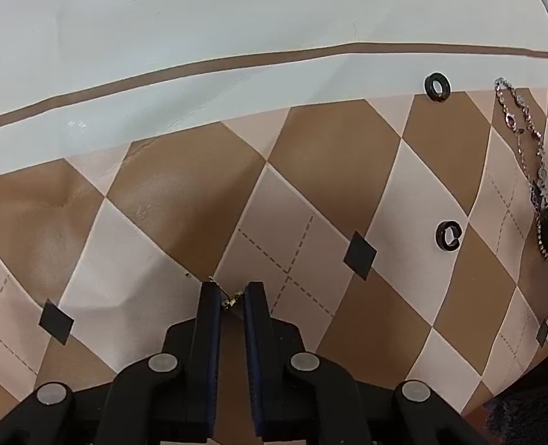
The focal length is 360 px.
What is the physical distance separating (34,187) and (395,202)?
14.2cm

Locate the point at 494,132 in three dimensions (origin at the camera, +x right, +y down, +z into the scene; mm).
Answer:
(115, -43, 155)

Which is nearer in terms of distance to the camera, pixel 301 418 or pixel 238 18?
pixel 301 418

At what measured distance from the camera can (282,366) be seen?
0.079 metres

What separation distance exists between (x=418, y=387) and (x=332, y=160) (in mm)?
91

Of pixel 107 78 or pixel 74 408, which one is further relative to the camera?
pixel 107 78

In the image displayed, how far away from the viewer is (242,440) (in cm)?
13.1

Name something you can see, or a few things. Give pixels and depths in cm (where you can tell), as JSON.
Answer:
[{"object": "bracelet", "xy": [526, 147]}, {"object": "tablecloth", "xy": [167, 34], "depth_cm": 12.2}]

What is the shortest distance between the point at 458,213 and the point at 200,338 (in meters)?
0.126

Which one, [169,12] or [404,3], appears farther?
[404,3]

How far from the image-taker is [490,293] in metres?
0.156

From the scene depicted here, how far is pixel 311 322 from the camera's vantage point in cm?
13.6

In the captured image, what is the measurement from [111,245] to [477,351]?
17.7cm

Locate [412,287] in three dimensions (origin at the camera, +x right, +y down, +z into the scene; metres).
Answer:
(0.060, 0.028, 0.145)

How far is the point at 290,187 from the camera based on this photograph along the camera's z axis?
0.133 meters

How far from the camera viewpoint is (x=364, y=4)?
13.9 cm

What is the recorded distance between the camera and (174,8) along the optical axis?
12.2cm

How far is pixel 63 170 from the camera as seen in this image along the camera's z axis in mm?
115
